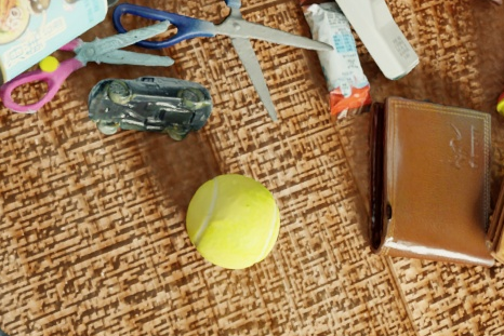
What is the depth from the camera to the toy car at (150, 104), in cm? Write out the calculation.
Opposite edges: (88, 102), (211, 112)
True span parallel to the image plane ~ 8.9 cm
Span in the image = sqrt((211 - 88)**2 + (112 - 102)**2) = 123 px
Focal length ~ 990 px
Distance = focal length * true span / span in the image = 990 * 8.9 / 123 = 71.6 cm
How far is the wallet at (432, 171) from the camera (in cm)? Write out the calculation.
Opposite edges: (433, 103), (433, 260)
True span parallel to the image plane ~ 12.2 cm
Span in the image = 260 - 103 = 157 px
Distance = focal length * true span / span in the image = 990 * 12.2 / 157 = 76.9 cm
